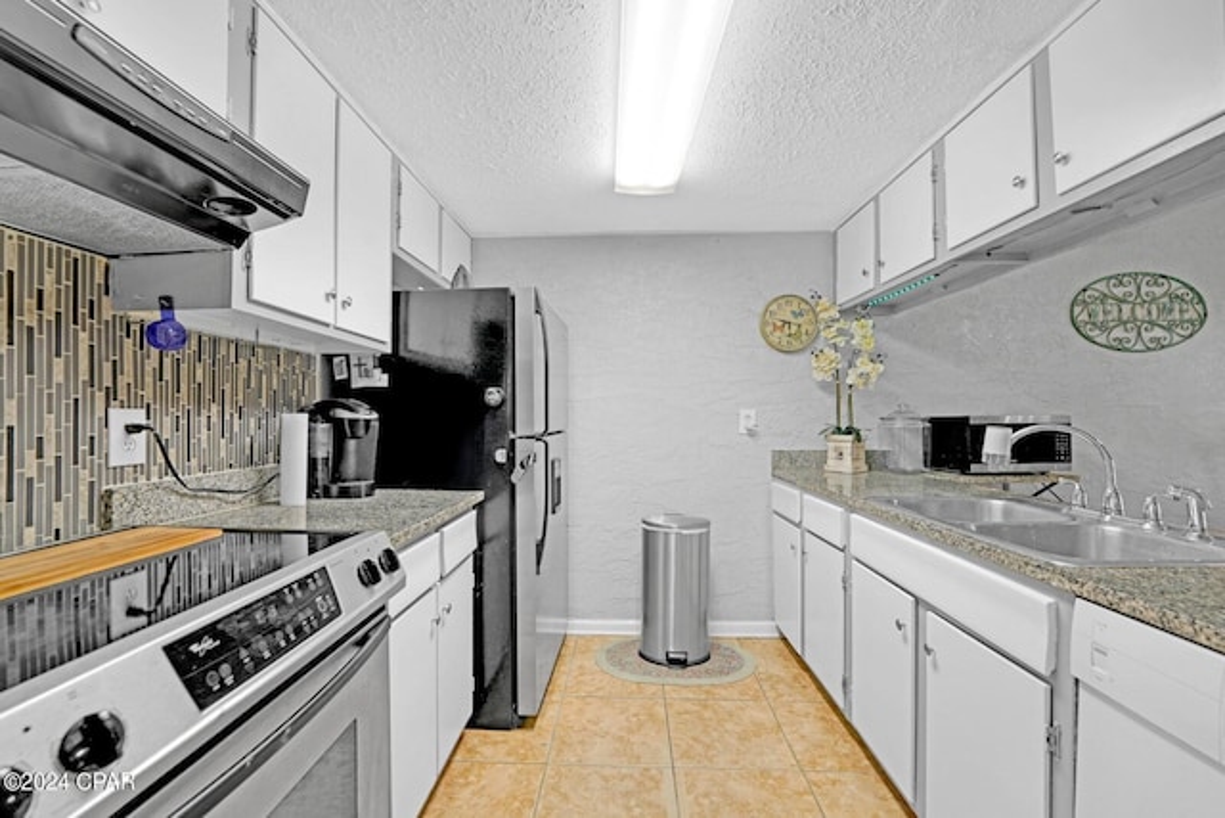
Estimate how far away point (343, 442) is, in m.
2.05
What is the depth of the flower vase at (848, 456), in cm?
296.7
